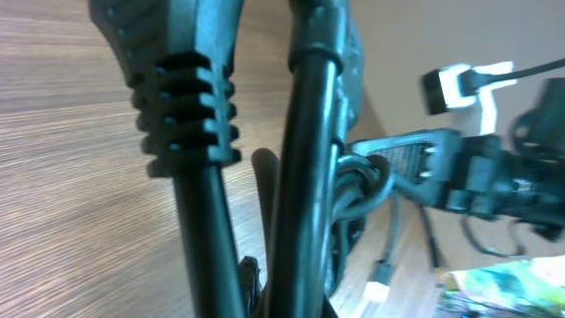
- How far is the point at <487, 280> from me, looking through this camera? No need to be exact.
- It's roughly 217 cm from the lens.
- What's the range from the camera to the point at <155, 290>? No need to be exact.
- It's roughly 29 cm from the lens.
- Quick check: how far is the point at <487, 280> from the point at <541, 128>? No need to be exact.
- Roughly 237 cm in a straight line.
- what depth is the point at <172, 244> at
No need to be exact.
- That's 32 cm.
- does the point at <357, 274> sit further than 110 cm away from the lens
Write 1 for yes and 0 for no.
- 0
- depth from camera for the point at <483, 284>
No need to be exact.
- Approximately 219 cm.
